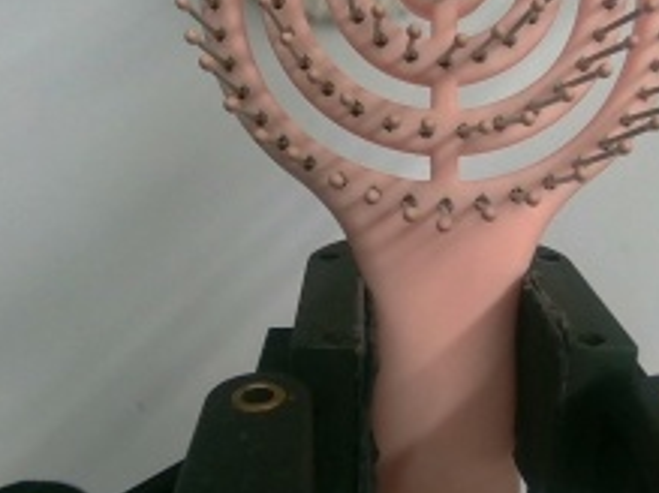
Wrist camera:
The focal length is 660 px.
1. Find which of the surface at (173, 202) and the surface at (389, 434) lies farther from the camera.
the surface at (173, 202)
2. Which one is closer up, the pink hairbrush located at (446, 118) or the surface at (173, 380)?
the pink hairbrush located at (446, 118)
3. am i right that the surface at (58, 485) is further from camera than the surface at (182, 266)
no
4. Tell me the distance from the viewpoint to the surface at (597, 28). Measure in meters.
0.075 m
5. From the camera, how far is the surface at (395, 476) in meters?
0.091 m
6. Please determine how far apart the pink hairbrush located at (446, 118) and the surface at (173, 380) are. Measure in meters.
0.136 m
